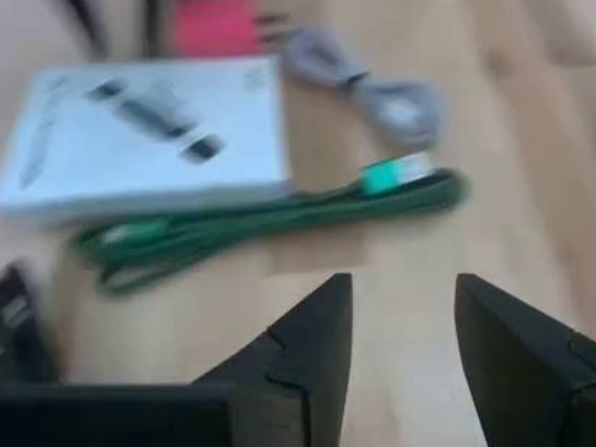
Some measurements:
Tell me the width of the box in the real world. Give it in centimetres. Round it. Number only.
12
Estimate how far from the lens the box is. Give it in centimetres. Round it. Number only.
21
